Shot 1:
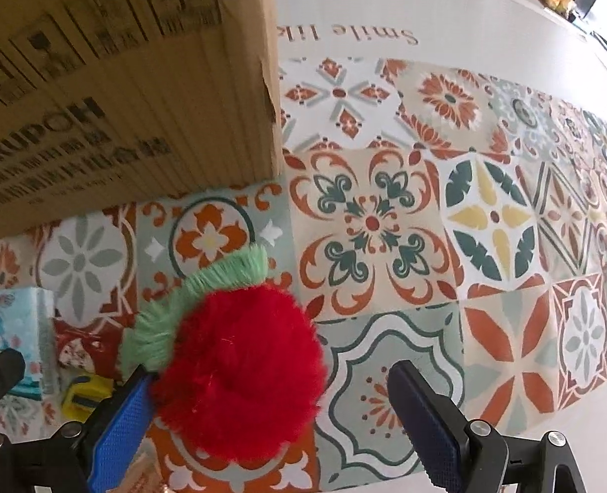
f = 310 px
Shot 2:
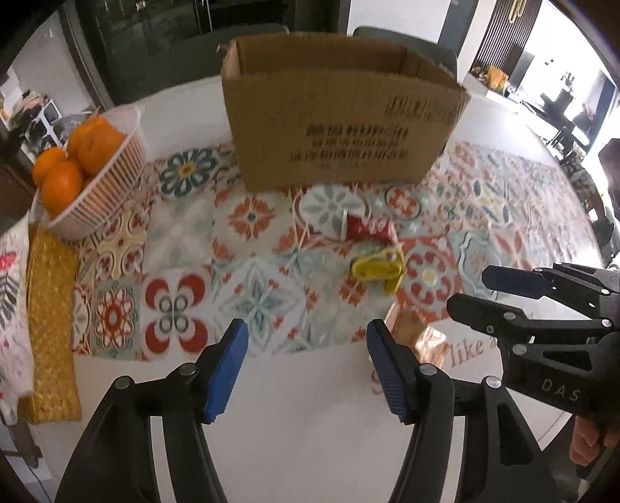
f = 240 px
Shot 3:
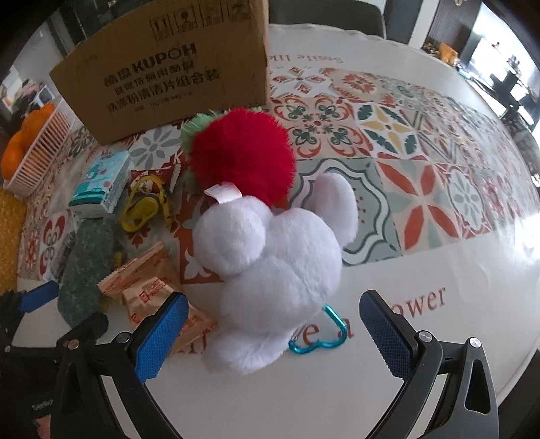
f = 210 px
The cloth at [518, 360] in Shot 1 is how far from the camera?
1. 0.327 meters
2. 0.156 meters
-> 2. 0.156 meters
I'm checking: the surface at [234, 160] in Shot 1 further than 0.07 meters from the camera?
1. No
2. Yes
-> 2. Yes
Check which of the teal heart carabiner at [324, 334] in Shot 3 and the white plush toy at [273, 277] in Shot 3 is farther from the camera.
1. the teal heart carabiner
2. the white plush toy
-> 1. the teal heart carabiner
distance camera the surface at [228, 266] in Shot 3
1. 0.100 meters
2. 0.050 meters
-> 1. 0.100 meters
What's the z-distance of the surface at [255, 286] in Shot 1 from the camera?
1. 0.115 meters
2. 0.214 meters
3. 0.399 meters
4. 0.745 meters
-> 1. 0.115 meters
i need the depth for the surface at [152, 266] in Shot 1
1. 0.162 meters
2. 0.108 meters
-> 1. 0.162 meters
